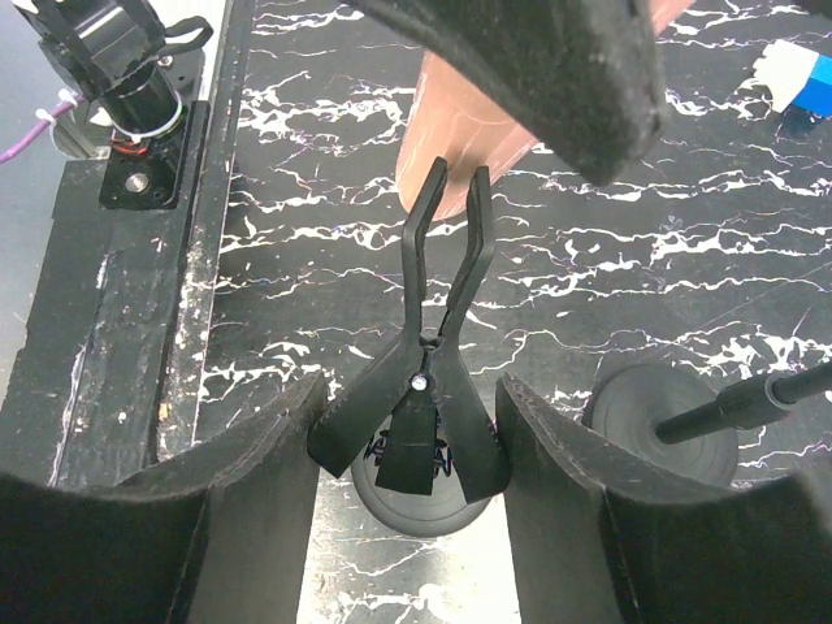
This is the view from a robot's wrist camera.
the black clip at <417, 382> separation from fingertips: 2.7 cm
